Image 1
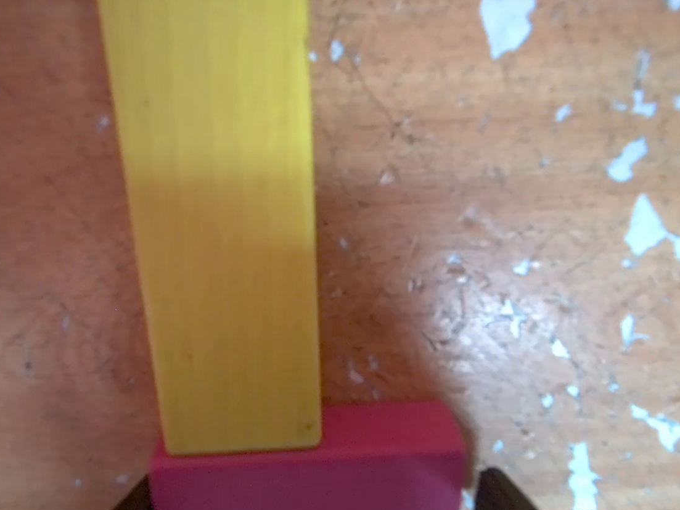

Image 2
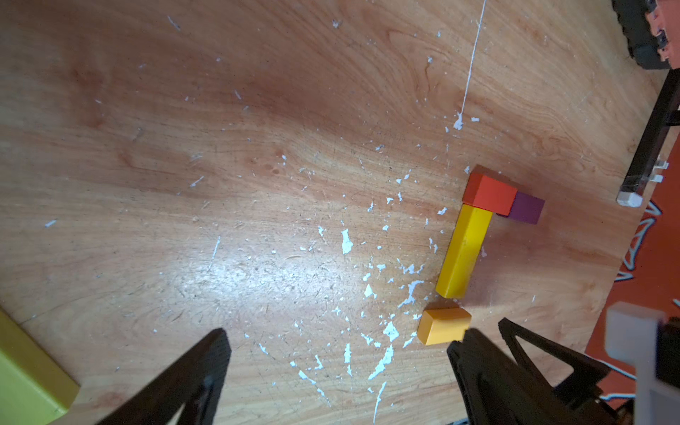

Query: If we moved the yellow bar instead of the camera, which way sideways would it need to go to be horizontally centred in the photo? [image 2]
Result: Left.
